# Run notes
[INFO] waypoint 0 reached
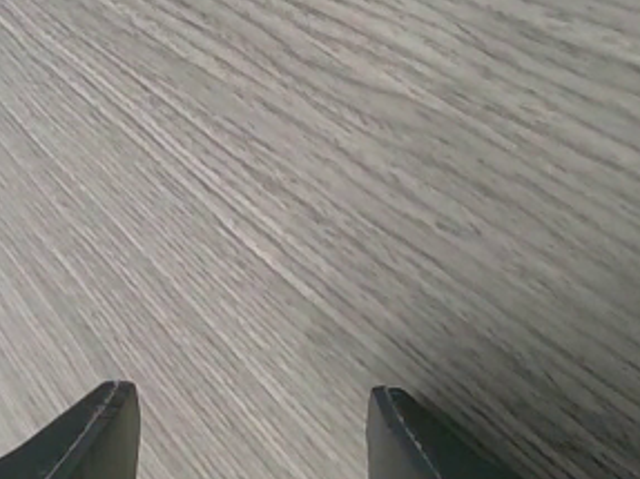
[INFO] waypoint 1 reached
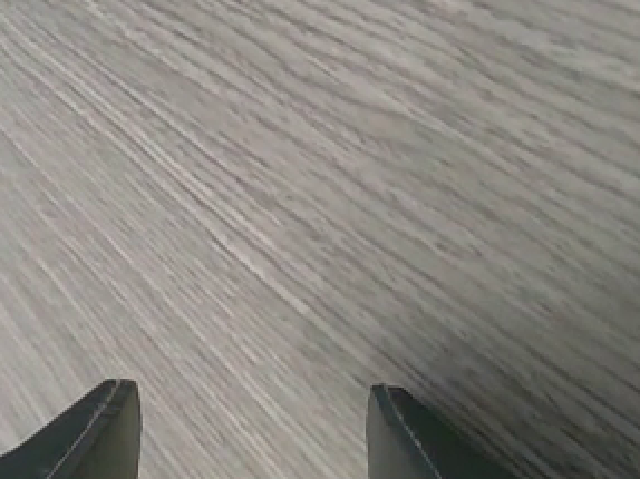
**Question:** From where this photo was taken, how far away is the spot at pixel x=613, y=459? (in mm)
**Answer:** 123 mm

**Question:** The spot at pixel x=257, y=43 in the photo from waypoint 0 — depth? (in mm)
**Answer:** 180 mm

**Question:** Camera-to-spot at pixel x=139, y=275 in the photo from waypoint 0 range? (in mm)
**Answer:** 218 mm

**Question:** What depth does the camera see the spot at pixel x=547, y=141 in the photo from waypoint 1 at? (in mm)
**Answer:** 131 mm

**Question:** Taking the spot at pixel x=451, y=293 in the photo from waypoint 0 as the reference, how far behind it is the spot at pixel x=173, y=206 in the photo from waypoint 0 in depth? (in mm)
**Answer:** 62 mm

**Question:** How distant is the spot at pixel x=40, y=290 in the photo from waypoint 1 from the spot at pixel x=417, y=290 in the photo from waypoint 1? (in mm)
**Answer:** 142 mm

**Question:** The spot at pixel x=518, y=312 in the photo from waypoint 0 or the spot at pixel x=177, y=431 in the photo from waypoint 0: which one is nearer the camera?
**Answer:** the spot at pixel x=518, y=312 in the photo from waypoint 0

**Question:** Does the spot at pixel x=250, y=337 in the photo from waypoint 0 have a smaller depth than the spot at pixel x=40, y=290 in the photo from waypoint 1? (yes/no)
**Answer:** yes

